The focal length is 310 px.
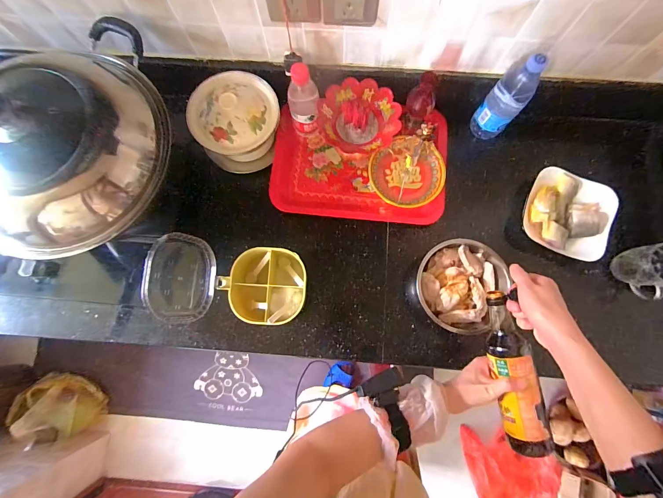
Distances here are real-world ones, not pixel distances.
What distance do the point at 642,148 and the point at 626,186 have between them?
80mm

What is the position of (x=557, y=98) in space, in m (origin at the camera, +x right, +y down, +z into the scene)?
(0.506, -0.337, 0.687)

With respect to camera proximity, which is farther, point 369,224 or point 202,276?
point 369,224

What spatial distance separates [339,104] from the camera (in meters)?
0.631

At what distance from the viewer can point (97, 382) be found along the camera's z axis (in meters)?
1.297

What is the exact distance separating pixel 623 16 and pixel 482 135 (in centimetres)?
26.5

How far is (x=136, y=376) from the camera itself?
1.361 m

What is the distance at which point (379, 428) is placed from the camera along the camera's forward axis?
0.418 metres

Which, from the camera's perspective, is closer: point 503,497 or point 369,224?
point 369,224

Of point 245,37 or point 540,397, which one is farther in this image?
point 245,37

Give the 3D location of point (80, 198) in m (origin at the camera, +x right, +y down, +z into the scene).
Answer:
(-0.411, -0.082, 0.502)

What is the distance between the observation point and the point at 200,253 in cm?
53.6

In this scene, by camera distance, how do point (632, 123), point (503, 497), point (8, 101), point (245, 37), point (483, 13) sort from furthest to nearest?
point (503, 497) > point (632, 123) > point (245, 37) > point (483, 13) > point (8, 101)

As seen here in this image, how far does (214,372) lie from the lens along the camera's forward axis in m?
1.360

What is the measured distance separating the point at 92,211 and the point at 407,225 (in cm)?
59.2

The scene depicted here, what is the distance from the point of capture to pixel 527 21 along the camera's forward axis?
50.9cm

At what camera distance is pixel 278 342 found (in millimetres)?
630

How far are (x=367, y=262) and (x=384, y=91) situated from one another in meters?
0.351

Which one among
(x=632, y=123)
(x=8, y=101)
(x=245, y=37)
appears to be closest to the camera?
(x=8, y=101)

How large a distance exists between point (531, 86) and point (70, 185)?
0.815 meters

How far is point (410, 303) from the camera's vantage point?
648 millimetres

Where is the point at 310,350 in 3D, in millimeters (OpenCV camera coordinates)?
(-43, 208, 629)

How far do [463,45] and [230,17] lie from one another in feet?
1.390
